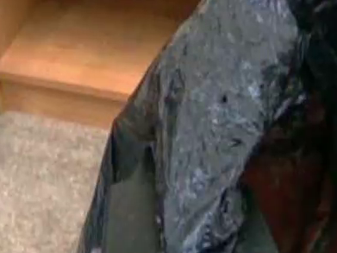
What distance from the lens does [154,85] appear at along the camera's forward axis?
0.423ft

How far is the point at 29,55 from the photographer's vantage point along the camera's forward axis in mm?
690

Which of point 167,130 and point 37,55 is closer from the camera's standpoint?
point 167,130

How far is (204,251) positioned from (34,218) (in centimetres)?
52.1

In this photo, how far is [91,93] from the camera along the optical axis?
65.7 centimetres

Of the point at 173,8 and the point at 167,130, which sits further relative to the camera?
the point at 173,8

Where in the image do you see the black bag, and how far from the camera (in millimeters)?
(275, 82), 115 millimeters

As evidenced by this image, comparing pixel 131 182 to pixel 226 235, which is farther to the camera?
pixel 131 182

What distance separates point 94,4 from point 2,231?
0.384 metres

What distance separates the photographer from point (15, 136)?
672mm

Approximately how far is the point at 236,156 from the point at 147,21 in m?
0.682

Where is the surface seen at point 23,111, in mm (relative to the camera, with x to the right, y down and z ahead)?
(-247, -19, 705)

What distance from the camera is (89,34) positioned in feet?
2.424

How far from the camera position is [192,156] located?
0.106 metres

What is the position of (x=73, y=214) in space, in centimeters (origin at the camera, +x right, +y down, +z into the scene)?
(-13.4, 9.3, 58.2)

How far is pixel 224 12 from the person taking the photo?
0.403 ft

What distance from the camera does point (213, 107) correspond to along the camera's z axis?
111 millimetres
